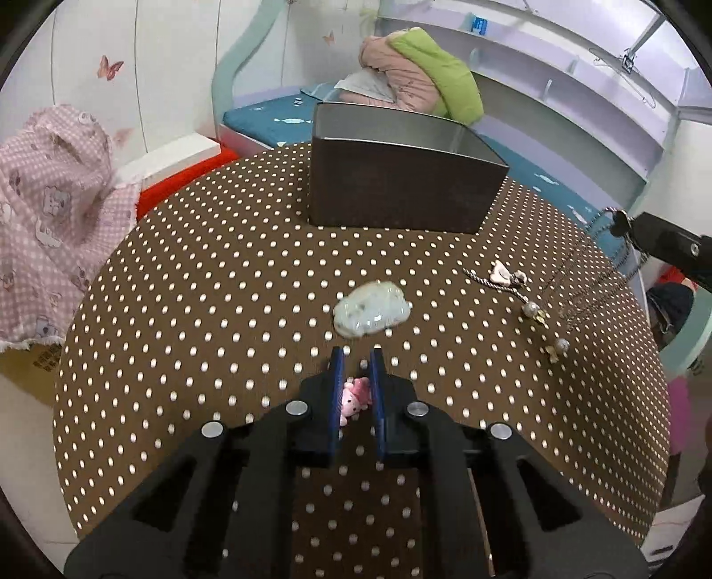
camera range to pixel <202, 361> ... 121 mm
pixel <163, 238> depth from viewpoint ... 168 mm
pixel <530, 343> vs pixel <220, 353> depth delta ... 28 mm
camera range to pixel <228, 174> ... 226 mm
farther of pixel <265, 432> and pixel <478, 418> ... pixel <478, 418>
